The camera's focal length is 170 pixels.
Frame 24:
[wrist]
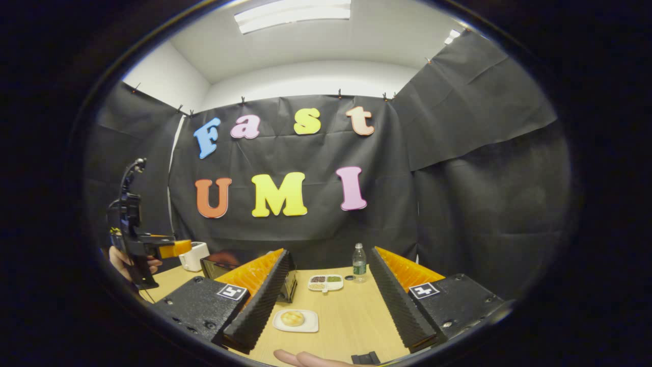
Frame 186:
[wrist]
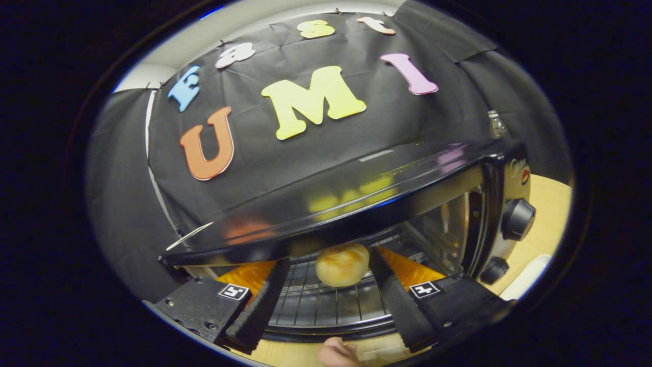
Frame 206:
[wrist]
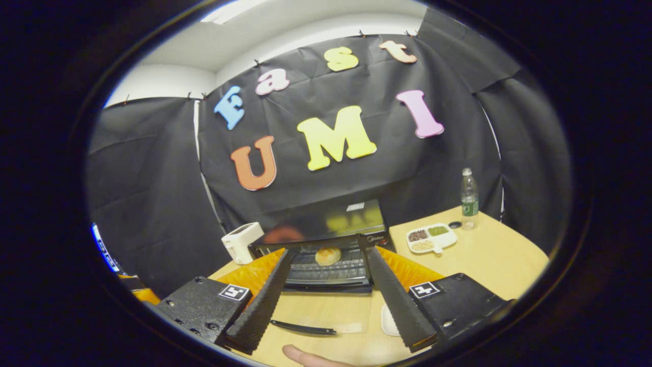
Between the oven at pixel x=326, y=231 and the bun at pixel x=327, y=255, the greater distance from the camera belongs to the bun.
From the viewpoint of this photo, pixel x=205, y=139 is 89.0 centimetres away.
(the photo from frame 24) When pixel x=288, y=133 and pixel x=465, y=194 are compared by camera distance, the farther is pixel x=288, y=133.
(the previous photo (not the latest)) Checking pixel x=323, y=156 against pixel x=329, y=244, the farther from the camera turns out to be pixel x=323, y=156.
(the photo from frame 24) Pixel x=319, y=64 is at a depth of 147.7 centimetres.
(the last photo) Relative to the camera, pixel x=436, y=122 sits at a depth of 66.6 centimetres.
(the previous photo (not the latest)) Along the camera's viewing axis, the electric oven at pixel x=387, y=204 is 7.1 centimetres out.
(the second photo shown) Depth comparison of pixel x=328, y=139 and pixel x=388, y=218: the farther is pixel x=328, y=139.
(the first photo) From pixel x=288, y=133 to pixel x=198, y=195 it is 86.9 centimetres.
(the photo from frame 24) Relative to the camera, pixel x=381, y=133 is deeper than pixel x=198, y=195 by 24.5 centimetres.
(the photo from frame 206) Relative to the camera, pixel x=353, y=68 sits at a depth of 75.1 centimetres.
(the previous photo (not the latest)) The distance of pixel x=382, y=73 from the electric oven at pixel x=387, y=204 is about 74.7 centimetres.
